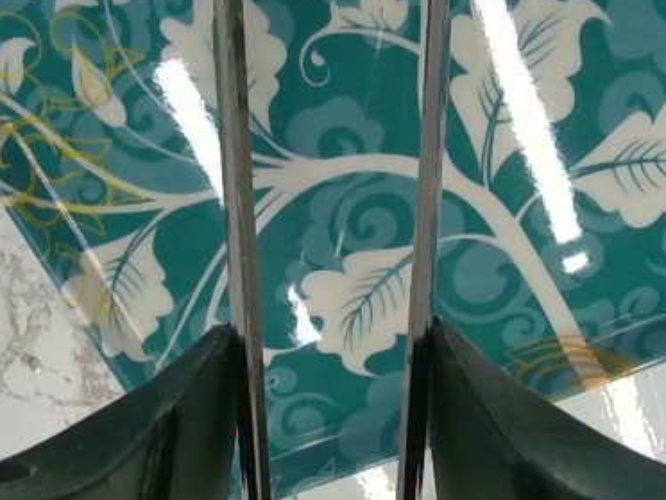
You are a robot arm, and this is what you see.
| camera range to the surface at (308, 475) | 10.0 inches |
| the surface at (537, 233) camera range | 9.1 inches |
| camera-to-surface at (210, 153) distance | 8.5 inches |
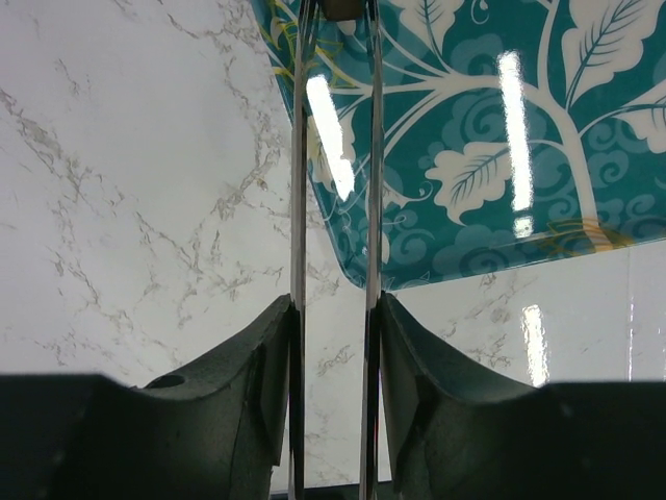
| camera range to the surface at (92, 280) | 11.4 inches |
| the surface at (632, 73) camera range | 7.6 inches |
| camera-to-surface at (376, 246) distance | 9.7 inches |
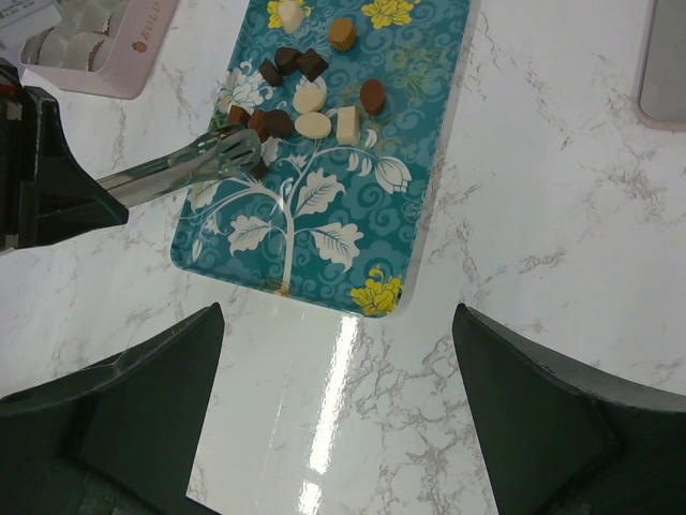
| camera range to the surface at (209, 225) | 18.4 inches |
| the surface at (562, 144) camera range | 14.3 inches |
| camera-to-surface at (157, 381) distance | 3.8 inches |
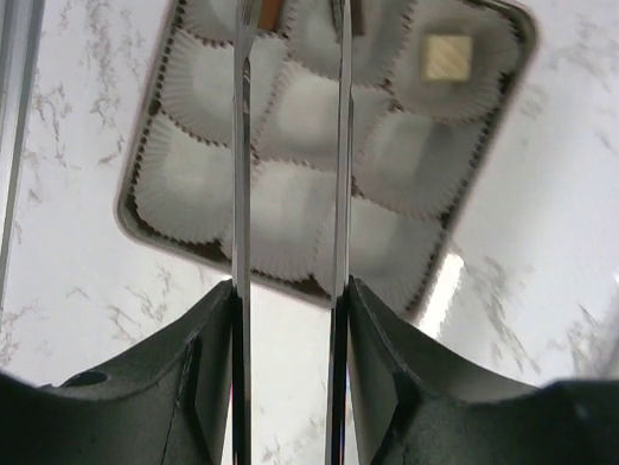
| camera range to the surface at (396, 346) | 3.6 inches |
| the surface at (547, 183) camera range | 11.7 inches |
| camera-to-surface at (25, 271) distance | 12.8 inches |
